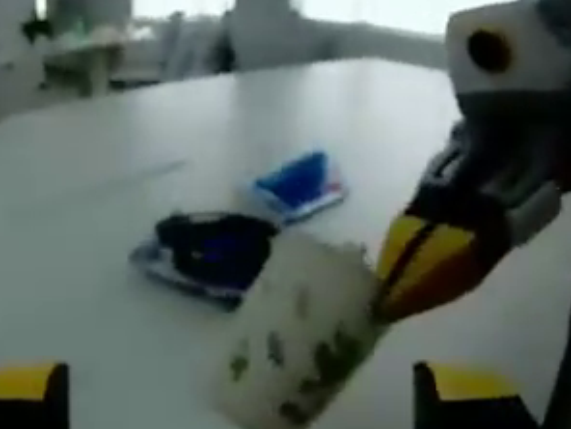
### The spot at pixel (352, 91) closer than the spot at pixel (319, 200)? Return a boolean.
False

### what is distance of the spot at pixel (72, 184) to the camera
Approx. 21.2 in.

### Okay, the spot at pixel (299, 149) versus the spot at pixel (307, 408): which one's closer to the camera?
The spot at pixel (307, 408).

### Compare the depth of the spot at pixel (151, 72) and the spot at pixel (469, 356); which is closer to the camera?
The spot at pixel (469, 356).

